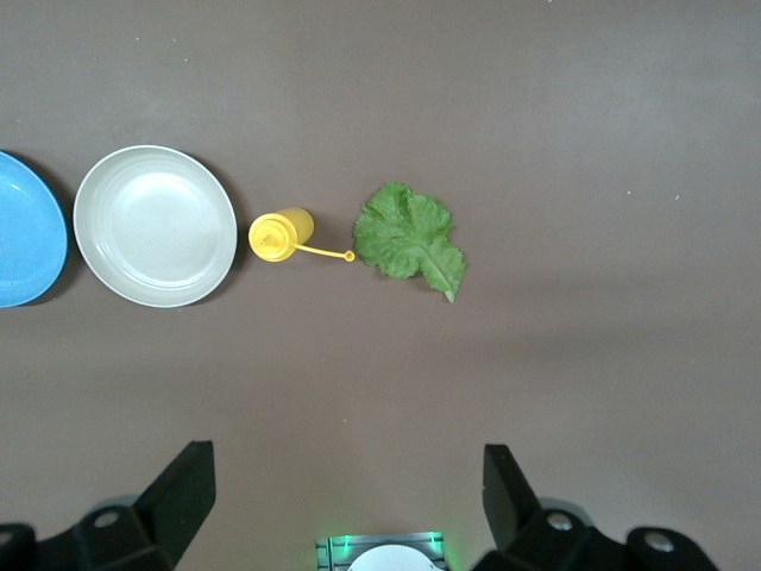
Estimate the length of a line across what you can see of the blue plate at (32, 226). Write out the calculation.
Real span: about 15.4 cm
Edges: (33, 173), (33, 299)
Span in pixels = 299 - 173 = 126 px
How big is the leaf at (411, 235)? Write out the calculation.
Real span: about 14.2 cm
Edges: (360, 215), (463, 257)
Span in pixels = sqrt((463 - 360)^2 + (257 - 215)^2) = 111 px
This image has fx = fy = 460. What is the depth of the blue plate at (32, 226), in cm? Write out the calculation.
Depth = focal length * real span / span in pixels = 460 * 15.4 / 126 = 56.2 cm
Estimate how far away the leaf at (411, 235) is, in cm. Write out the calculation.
Depth = focal length * real span / span in pixels = 460 * 14.2 / 111 = 58.8 cm
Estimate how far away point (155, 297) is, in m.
0.589
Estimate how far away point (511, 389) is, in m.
0.649
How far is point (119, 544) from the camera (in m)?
0.097
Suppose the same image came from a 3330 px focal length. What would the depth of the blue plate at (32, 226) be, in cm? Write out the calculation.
Depth = focal length * real span / span in pixels = 3330 * 15.4 / 126 = 407.0 cm
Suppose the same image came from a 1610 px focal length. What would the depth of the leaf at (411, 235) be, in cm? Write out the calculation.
Depth = focal length * real span / span in pixels = 1610 * 14.2 / 111 = 206.0 cm
